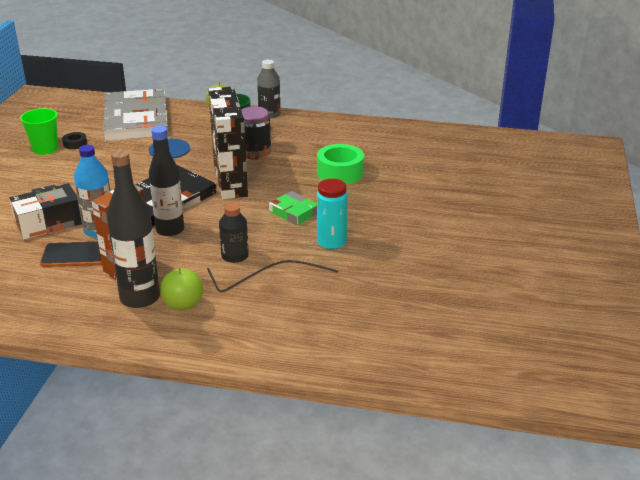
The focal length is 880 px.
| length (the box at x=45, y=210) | 0.13 metres |
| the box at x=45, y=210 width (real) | 0.09 metres |
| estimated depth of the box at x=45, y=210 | 1.80 metres |
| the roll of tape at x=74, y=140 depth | 2.14 metres |
